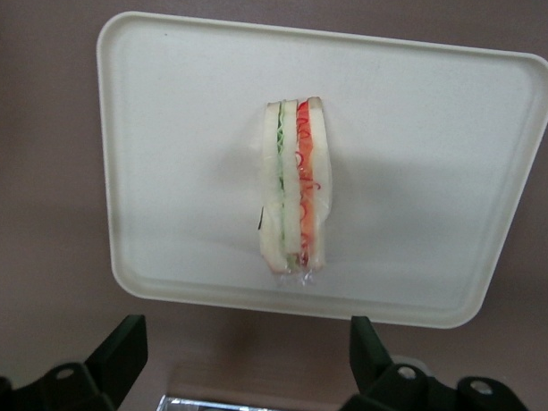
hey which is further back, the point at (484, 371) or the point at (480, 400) the point at (484, 371)
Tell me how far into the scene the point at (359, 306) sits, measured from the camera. 36.4 centimeters
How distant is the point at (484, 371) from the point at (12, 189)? 53.6 centimeters
